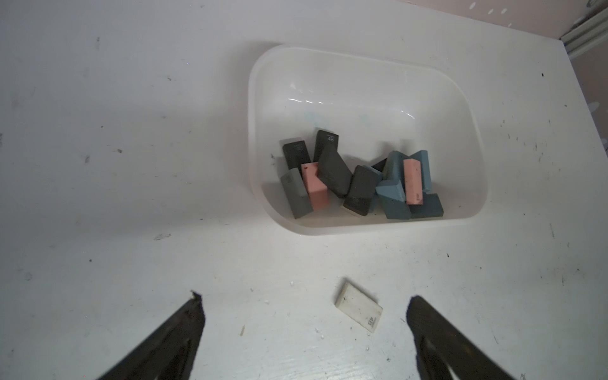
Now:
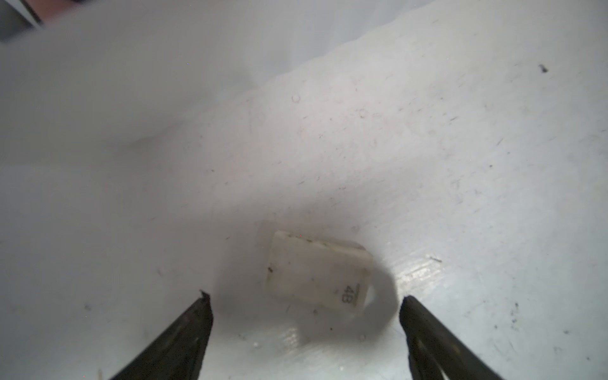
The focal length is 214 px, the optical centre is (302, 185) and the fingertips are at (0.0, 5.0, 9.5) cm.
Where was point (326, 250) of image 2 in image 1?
[366, 299]
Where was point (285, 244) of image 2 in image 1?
[352, 290]
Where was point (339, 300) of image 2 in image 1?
[367, 322]
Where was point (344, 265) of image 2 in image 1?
[371, 307]
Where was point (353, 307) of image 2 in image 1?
[371, 328]
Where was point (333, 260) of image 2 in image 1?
[368, 304]
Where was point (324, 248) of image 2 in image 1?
[365, 298]
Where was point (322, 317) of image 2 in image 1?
[354, 332]
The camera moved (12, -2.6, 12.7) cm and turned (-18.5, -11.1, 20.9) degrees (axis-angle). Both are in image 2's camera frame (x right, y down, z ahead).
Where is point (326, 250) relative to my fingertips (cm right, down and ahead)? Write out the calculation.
Same point in image 1: (366, 299)
Lens distortion: small
Corrected for the turn = (366, 299) rotated by (18.5, 11.1, -20.9) degrees = (431, 192)
Disparity in x = 431 - 326 = 105 px
Pixels from centre = 431 - 302 = 129 px
Depth = (focal length * move right - pixels from centre * move ahead) / disparity = (214 * 12 - 129 * 12.7) / 105 = (2568 - 1638.3) / 105 = 929.7 / 105 = 8.9 cm
Right of the camera ≈ 1.0 cm
Down from the camera ≈ 2.5 cm
Offset = (right, down, depth) - fingertips = (1.0, 2.5, 8.9) - (0.0, 5.0, 9.5) = (1.0, -2.5, -0.6) cm
Would the fingertips close on that exact spot? no
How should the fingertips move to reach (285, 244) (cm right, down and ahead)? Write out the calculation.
Same point in image 1: (352, 290)
Lens distortion: small
Corrected for the turn = (352, 290) rotated by (18.5, 11.1, -20.9) degrees = (414, 189)
Disparity in x = 414 - 285 = 129 px
Pixels from centre = 414 - 302 = 112 px
Depth = (focal length * move right - pixels from centre * move ahead) / disparity = (214 * 12 - 112 * 12.7) / 129 = (2568 - 1422.4) / 129 = 1145.6 / 129 = 8.9 cm
Right of the camera ≈ -0.7 cm
Down from the camera ≈ 2.3 cm
Offset = (right, down, depth) - fingertips = (-0.7, 2.3, 8.9) - (0.0, 5.0, 9.5) = (-0.7, -2.7, -0.6) cm
Would the fingertips close on that exact spot? no
